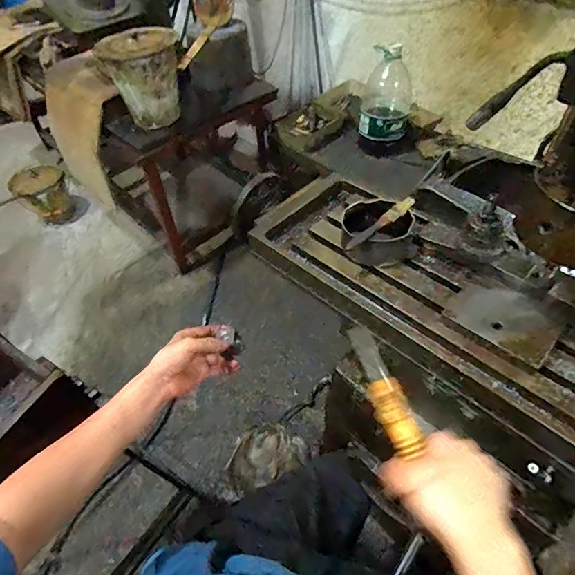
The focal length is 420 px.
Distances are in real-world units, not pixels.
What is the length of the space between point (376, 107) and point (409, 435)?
141.3 centimetres

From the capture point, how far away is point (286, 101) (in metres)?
2.27

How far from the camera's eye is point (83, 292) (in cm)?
185.9

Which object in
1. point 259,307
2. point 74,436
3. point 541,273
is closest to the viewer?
point 74,436

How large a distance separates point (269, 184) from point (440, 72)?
2.742ft

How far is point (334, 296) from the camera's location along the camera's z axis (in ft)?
2.18

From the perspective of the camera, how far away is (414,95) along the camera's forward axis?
1803 mm

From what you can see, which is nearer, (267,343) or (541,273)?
(541,273)

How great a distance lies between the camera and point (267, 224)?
0.74m

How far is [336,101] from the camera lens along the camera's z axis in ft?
6.19

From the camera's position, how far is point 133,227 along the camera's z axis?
6.619 ft

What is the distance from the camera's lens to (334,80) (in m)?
2.11

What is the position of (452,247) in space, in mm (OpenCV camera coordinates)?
(249, -60, 638)

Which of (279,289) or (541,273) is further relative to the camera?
(279,289)

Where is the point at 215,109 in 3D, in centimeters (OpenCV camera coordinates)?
(-27.2, -67.5, 155.8)

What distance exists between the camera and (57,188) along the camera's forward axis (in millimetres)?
2000

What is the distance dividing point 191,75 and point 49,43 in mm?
896

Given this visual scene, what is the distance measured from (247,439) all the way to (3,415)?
2.035 ft

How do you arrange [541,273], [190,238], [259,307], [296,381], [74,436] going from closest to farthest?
[74,436] < [541,273] < [296,381] < [259,307] < [190,238]

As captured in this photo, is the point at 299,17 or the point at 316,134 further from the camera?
the point at 299,17

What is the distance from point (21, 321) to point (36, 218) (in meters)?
0.61

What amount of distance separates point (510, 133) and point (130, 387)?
176.1 centimetres

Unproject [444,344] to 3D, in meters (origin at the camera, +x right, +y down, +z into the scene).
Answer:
(0.213, 0.077, 0.574)
